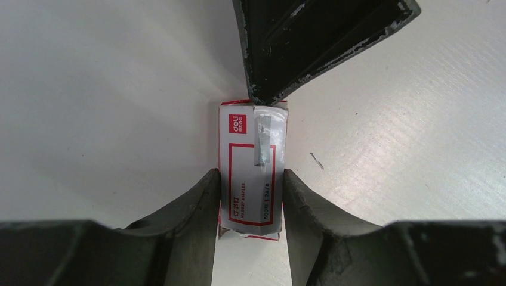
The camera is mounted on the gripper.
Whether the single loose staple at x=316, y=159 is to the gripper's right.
yep
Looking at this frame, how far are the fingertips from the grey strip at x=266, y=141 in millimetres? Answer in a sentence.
I'd put it at 27 mm.
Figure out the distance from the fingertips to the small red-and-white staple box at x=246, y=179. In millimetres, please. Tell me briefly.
About 15 mm straight-line.
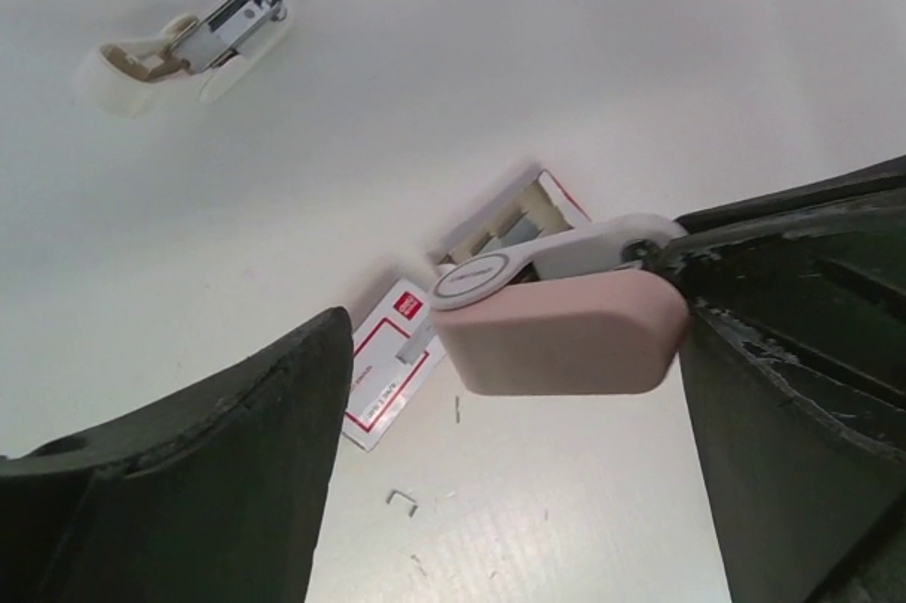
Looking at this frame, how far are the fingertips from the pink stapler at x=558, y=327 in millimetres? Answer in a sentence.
I'd put it at 18 mm.
